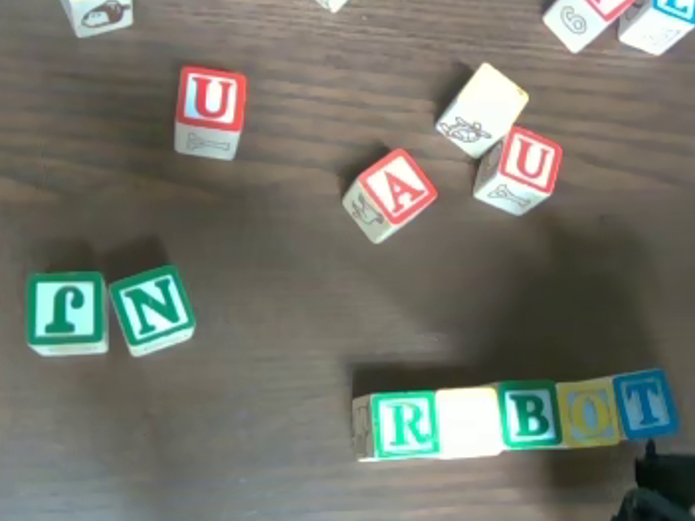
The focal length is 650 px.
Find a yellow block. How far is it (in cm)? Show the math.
Position in the image: (587, 397)
Edges: (586, 380), (592, 447)
Size in pixels = sqrt((592 - 586)^2 + (447 - 380)^2) = 67 px
Actual size ≈ 3.0 cm
Depth = focal length * actual size / size in pixels = 650 * 3.0 / 67 = 29.1 cm
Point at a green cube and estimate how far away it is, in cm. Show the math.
Position in the image: (66, 317)
Edges: (26, 313), (105, 313)
Size in pixels = 105 - 26 = 79 px
Actual size ≈ 3.1 cm
Depth = focal length * actual size / size in pixels = 650 * 3.1 / 79 = 25.5 cm
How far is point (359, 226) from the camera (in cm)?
32.7
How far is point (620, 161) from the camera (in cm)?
36.8
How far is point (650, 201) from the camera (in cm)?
36.6
